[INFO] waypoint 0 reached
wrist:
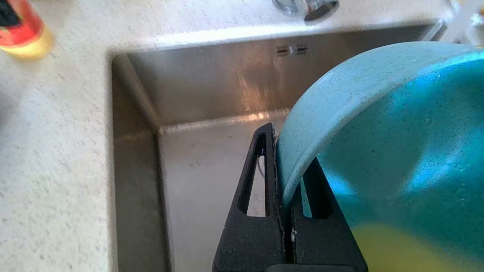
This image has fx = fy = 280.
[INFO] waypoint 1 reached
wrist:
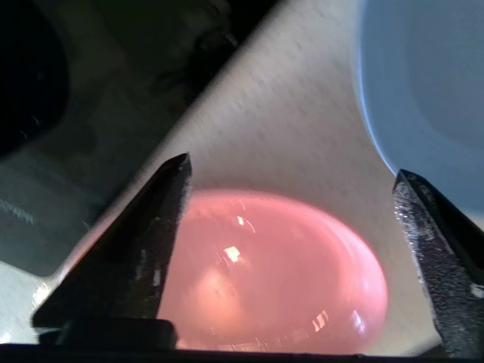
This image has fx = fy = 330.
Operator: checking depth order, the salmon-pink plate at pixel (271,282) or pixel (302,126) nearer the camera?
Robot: Pixel (302,126).
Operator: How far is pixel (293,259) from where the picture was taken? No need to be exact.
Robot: 225 mm.
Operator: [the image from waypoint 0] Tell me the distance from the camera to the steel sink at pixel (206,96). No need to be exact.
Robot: 470 mm.
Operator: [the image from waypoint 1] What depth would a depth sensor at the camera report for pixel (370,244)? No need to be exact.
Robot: 219 mm.
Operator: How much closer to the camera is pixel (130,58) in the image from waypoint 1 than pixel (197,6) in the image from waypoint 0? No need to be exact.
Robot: 236 mm.
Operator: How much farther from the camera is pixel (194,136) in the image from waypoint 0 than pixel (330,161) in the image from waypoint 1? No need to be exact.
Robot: 341 mm.
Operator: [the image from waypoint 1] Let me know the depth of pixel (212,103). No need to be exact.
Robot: 164 mm.
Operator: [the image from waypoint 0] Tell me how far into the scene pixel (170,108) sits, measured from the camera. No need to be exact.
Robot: 477 mm.
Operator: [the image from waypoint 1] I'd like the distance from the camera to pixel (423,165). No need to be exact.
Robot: 179 mm.
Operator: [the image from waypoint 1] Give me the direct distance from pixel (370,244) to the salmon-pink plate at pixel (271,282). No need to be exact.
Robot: 74 mm.
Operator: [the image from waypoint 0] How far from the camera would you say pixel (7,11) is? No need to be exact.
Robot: 274 mm.
